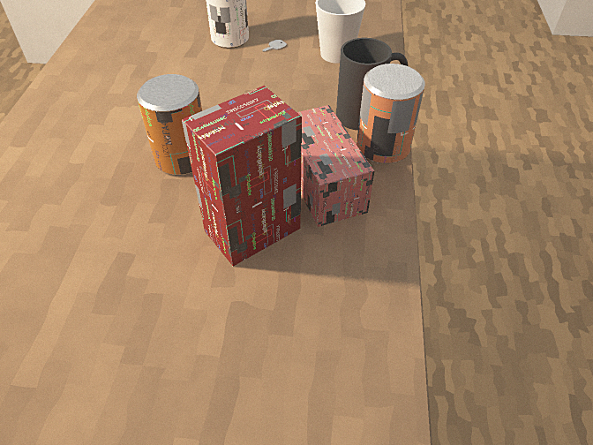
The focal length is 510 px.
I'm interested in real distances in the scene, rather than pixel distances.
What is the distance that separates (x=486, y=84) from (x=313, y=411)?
2108 mm

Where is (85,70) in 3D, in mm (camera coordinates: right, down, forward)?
(-348, -251, 836)

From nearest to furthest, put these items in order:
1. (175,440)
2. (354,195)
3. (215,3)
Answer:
(175,440) → (354,195) → (215,3)

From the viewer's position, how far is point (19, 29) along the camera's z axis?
7.327ft

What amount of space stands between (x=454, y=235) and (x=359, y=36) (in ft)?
3.143

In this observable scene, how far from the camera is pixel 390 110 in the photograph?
0.619 m

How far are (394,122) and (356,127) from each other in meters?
0.107

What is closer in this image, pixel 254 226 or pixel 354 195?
pixel 254 226

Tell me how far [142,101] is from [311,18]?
1.550ft

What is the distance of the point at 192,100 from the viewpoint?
1.981 feet

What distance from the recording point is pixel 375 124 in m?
0.642

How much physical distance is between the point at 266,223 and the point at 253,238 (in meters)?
0.022

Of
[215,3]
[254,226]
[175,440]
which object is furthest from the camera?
[215,3]

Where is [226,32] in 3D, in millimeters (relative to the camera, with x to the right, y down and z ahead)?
(-117, -318, 853)

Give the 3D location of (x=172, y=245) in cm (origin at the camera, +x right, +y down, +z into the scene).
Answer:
(-14.5, 2.7, 59.5)

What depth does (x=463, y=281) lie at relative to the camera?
1.569 metres

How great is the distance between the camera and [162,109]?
591 mm

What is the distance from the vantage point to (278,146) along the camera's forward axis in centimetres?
49.4

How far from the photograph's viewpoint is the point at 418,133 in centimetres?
203.0

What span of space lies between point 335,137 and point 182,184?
208mm

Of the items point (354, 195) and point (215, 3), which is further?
point (215, 3)

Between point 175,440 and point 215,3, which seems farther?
point 215,3

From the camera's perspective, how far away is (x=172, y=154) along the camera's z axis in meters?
0.640
